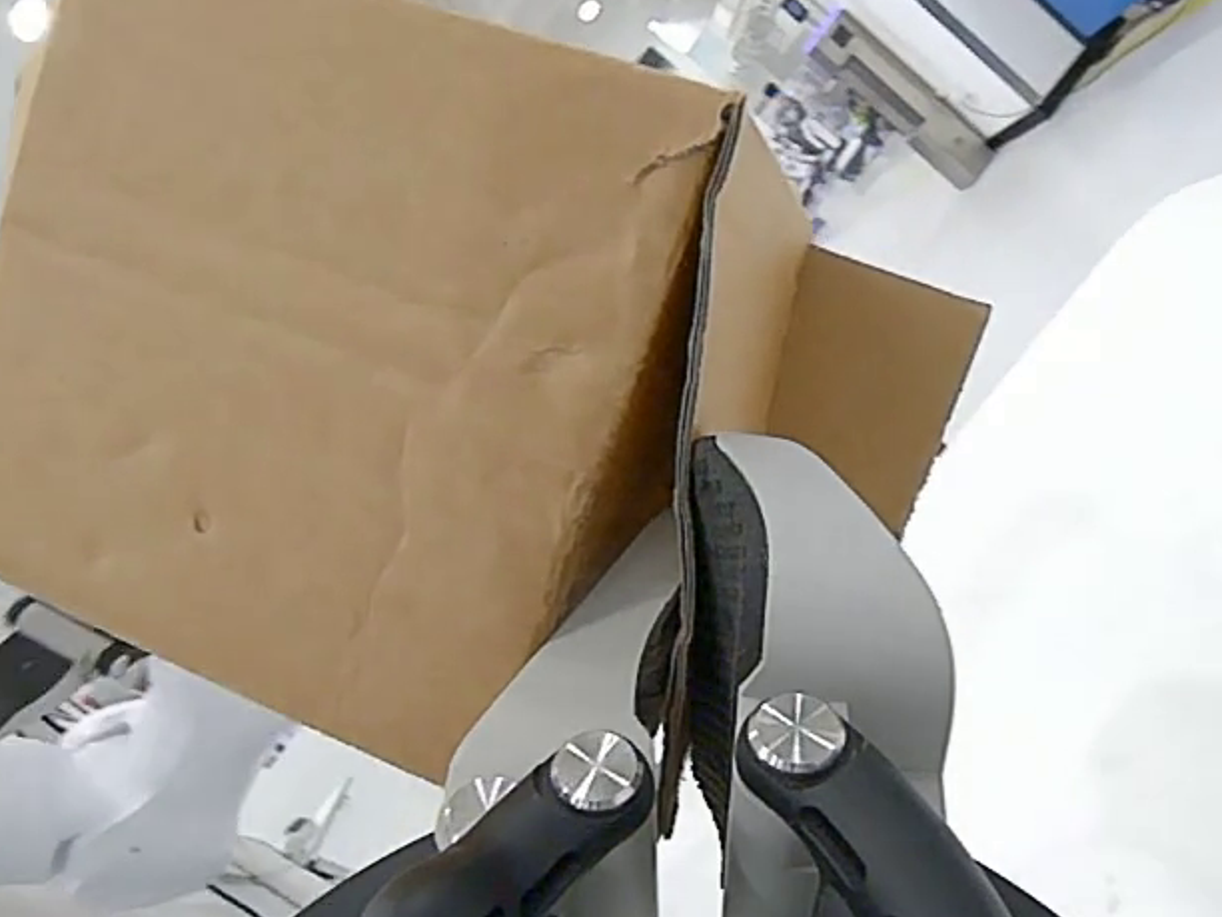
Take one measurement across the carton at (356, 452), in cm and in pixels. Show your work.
True span ≈ 8.5 cm
Opposite edges: (245, 693), (546, 42)
Apparent span = √((546 - 245)² + (693 - 42)²) = 717 px
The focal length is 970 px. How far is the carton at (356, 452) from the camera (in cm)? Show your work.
Depth = focal length × true span / apparent span = 970 × 8.5 / 717 = 11.5 cm
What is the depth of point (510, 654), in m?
0.115
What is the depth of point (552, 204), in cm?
10.9
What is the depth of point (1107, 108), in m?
3.719
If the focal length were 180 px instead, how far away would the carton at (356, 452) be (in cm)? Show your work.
Depth = focal length × true span / apparent span = 180 × 8.5 / 717 = 2.1 cm
